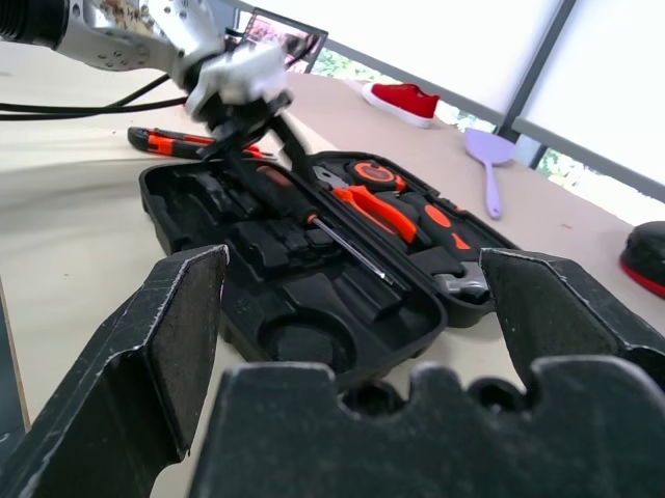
**Question:** What's the range from the camera to the spot at pixel 397,289 (centimeters)? Answer in JSON.
**Answer:** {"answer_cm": 29.9}

**Question:** For the log: distance between the spot at pixel 94,361 and the utility knife near 165,141 (centimeters)? Answer in JSON.
**Answer:** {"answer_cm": 39.4}

**Question:** Compared to the spot at pixel 94,361, how much farther from the lens is the utility knife near 165,141 (centimeters)? Answer in JSON.
**Answer:** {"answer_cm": 35.2}

**Question:** Check: the spot at pixel 123,28 nearer than 16cm to camera? Answer in JSON.
**Answer:** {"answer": false}

**Question:** What depth would a depth sensor at the camera report for the spot at pixel 231,131 (centimeters)? Answer in JSON.
**Answer:** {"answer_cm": 33.4}

**Question:** Need depth of the spot at pixel 239,358 from the camera. (in centimeters) Answer in JSON.
**Answer:** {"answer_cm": 23.3}

**Question:** distance camera the spot at pixel 616,17
(in centimeters) Answer in JSON.
**Answer:** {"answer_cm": 69.9}

**Question:** the depth at the spot at pixel 132,34 (centimeters)? Answer in JSON.
**Answer:** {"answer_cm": 29.7}

